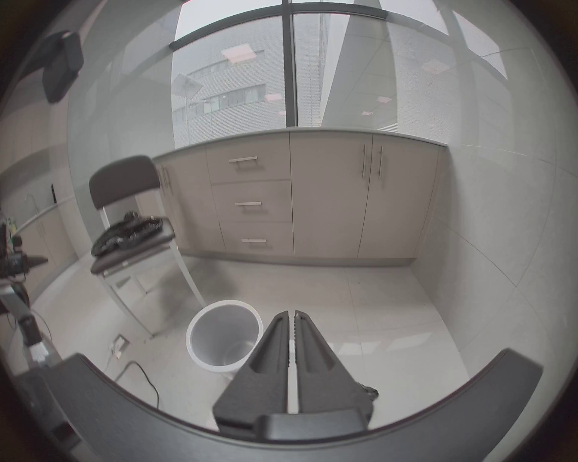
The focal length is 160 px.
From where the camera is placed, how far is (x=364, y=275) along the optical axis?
88.7cm

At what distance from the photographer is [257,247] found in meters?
0.93

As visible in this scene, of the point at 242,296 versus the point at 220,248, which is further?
the point at 220,248

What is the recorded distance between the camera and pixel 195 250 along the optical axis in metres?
1.10

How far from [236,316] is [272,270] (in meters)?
0.50

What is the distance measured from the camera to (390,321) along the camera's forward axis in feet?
1.94

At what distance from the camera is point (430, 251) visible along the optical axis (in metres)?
0.70

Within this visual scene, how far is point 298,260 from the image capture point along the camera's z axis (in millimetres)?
1011

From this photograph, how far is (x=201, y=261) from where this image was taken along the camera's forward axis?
1.08 metres

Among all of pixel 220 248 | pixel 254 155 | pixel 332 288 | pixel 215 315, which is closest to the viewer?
pixel 215 315

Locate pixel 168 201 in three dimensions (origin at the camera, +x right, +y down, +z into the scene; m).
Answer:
(-0.823, -0.196, 0.874)

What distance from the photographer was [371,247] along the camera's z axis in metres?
0.83

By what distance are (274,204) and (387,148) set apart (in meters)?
0.61

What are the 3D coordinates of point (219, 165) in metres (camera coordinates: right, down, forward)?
(-0.367, -0.339, 0.730)

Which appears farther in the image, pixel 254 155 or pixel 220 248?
pixel 220 248

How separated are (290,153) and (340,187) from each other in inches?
11.35

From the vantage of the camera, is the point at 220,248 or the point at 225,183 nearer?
the point at 225,183

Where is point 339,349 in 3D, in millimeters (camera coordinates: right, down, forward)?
(199, 477, 513)

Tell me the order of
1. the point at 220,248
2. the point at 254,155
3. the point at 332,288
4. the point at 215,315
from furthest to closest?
the point at 220,248, the point at 332,288, the point at 254,155, the point at 215,315

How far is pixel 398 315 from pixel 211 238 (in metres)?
1.16

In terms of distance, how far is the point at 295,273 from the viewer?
950 mm

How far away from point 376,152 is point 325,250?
22.55 inches

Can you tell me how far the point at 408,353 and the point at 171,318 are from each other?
3.705 feet
